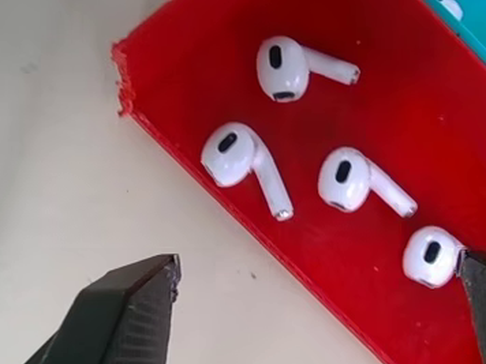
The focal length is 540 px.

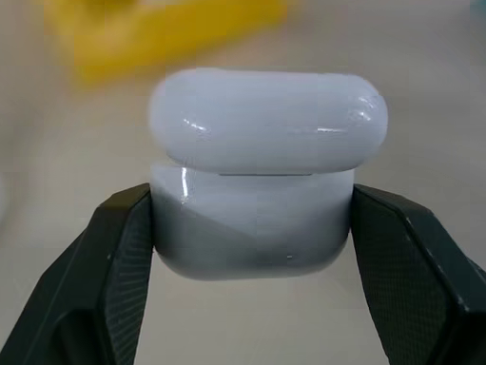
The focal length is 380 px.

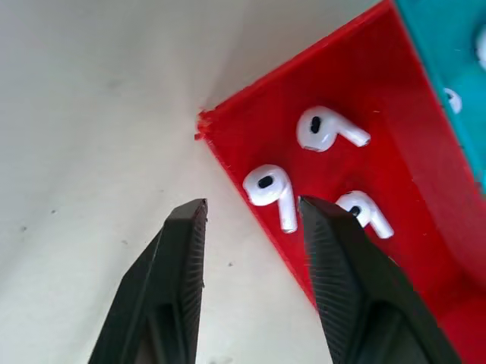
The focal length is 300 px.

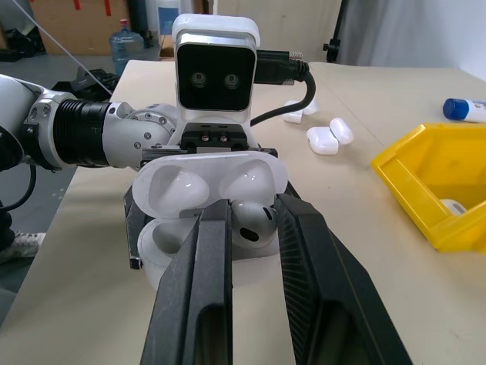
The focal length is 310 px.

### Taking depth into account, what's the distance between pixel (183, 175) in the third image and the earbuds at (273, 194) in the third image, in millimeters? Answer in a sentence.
The vector from pixel (183, 175) in the third image to the earbuds at (273, 194) in the third image has a length of 41 millimetres.

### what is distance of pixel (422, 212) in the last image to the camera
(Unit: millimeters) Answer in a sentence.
From the lens, pixel (422, 212) in the last image is about 284 millimetres away.

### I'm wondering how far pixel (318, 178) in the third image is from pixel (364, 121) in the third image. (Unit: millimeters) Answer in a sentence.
The distance from pixel (364, 121) in the third image to pixel (318, 178) in the third image is 35 millimetres.

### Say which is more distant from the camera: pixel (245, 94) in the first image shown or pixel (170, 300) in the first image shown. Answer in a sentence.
Between pixel (245, 94) in the first image shown and pixel (170, 300) in the first image shown, the greater distance from the camera belongs to pixel (245, 94) in the first image shown.

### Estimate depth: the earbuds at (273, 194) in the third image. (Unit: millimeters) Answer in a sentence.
The camera's distance to the earbuds at (273, 194) in the third image comes out to 126 millimetres.

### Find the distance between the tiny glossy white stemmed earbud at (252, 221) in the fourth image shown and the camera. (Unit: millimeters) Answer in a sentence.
In camera coordinates, the tiny glossy white stemmed earbud at (252, 221) in the fourth image shown has a depth of 100 millimetres.

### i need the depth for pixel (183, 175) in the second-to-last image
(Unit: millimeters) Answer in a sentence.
Relative to the camera, pixel (183, 175) in the second-to-last image sits at a depth of 135 millimetres.

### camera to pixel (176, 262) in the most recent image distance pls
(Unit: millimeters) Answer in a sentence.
The range from the camera to pixel (176, 262) in the most recent image is 68 millimetres.

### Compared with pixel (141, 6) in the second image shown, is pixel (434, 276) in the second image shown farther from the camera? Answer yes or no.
No.

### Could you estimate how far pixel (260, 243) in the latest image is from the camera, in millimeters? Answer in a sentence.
The camera is separated from pixel (260, 243) in the latest image by 103 millimetres.

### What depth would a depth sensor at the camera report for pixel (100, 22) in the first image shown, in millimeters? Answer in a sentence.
Pixel (100, 22) in the first image shown sits 197 millimetres from the camera.

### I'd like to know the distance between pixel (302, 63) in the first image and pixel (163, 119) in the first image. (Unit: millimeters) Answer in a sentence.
Pixel (302, 63) in the first image and pixel (163, 119) in the first image are 50 millimetres apart.

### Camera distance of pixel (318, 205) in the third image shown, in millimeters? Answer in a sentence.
In camera coordinates, pixel (318, 205) in the third image shown has a depth of 88 millimetres.

